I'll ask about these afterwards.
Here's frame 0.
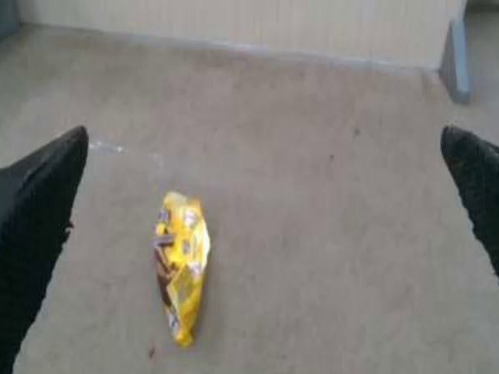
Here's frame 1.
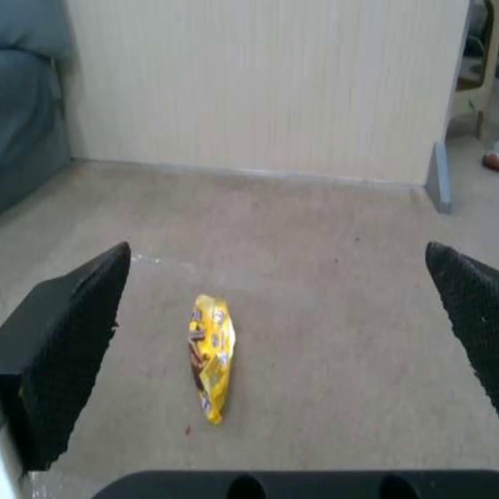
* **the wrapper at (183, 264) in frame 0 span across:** 6.7 cm
